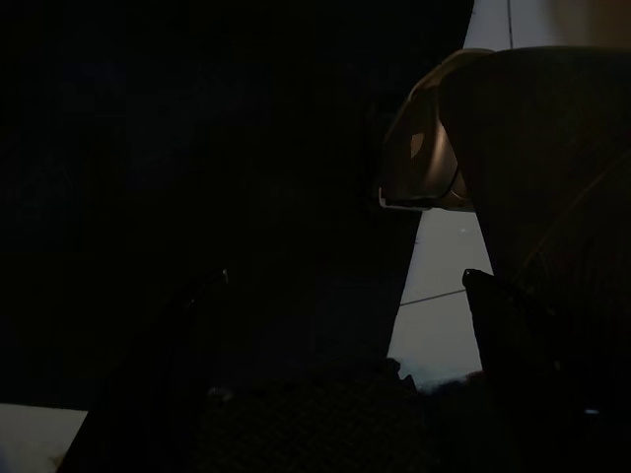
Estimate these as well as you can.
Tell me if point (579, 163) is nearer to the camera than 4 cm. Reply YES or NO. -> NO
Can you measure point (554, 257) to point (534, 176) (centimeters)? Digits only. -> 2.4
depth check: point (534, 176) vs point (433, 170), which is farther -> point (433, 170)
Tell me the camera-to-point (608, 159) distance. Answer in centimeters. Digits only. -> 8.9
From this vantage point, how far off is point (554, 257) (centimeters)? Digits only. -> 9.7
